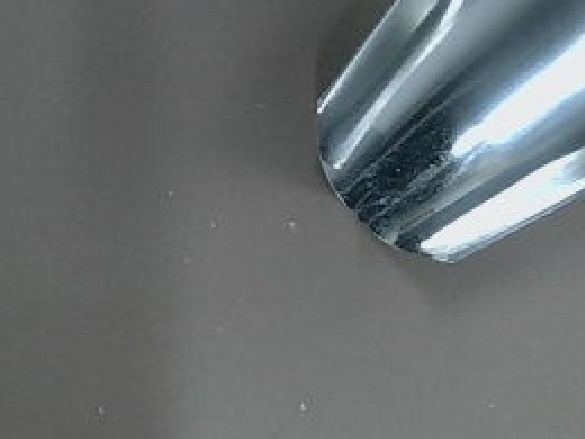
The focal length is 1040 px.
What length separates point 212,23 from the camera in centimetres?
36.7

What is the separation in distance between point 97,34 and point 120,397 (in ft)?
0.421

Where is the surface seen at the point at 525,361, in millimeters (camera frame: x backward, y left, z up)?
(-366, -81, -50)

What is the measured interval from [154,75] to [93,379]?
10.9 cm

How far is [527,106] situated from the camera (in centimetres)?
34.7

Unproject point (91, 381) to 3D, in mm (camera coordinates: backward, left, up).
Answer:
(-363, 71, -57)

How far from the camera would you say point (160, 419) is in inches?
14.30

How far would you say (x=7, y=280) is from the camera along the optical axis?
36.4 centimetres

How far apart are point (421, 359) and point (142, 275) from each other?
102 mm

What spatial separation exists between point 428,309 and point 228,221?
0.077 meters

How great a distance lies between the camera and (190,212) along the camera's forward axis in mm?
365

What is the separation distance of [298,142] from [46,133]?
89mm

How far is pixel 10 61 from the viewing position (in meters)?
0.366

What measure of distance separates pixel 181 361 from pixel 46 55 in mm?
118

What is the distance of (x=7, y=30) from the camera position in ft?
1.201

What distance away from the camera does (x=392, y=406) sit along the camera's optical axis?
0.365 metres

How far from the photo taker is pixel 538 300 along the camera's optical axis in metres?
0.367

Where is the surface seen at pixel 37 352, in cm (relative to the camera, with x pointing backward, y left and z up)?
(-36.3, 9.0, -4.7)
